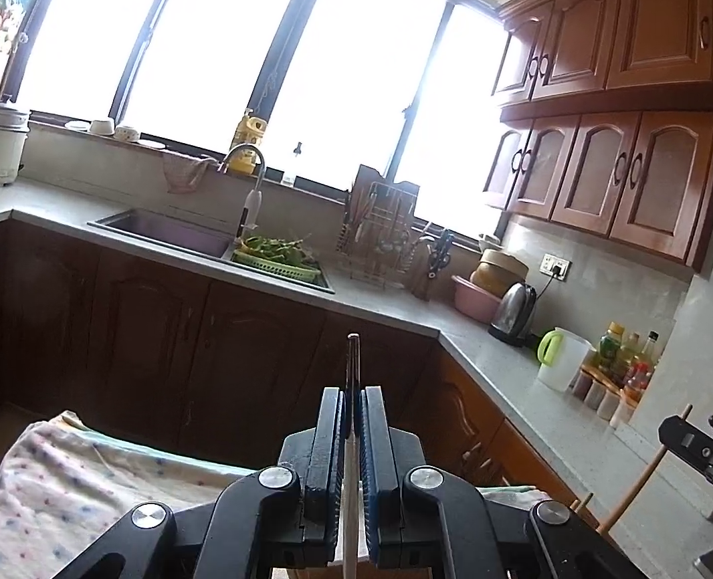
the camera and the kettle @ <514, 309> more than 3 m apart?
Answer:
No.
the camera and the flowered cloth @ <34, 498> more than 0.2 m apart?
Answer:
Yes.
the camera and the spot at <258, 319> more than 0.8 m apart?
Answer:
Yes.
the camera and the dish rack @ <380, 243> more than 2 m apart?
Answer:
No.
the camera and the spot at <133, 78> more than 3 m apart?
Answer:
No.
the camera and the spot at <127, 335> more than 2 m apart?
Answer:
No.
